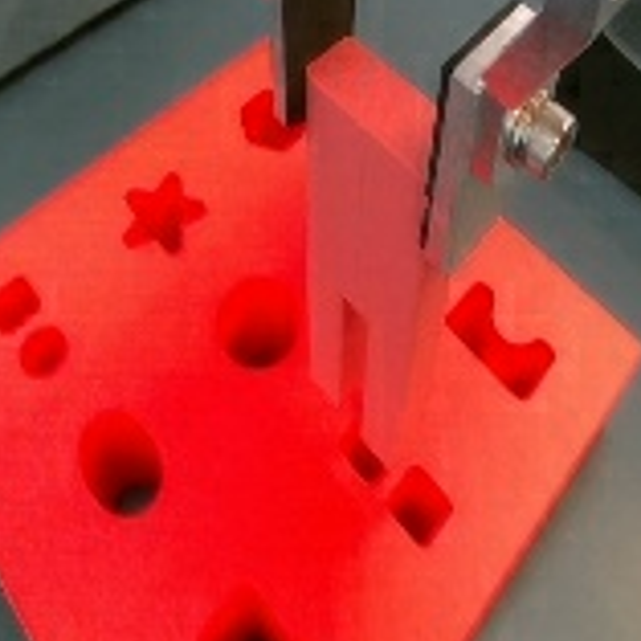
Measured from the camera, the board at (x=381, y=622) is 0.215 metres away.
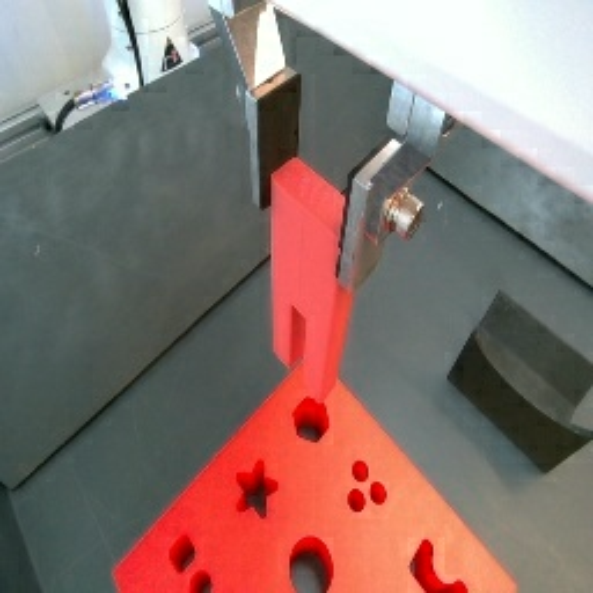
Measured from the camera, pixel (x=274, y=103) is 0.137 metres away.
